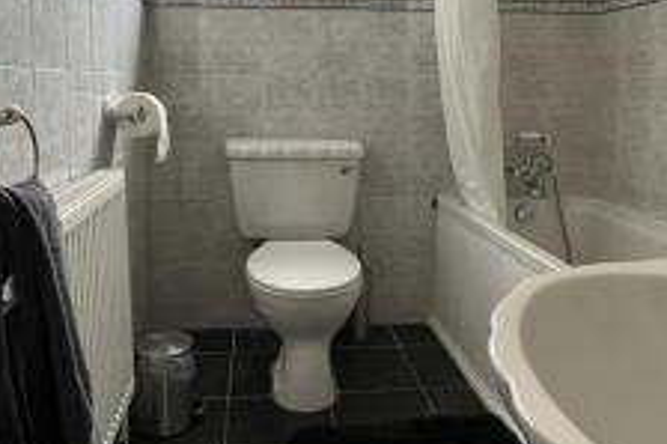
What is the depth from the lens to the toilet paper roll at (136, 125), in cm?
154.6
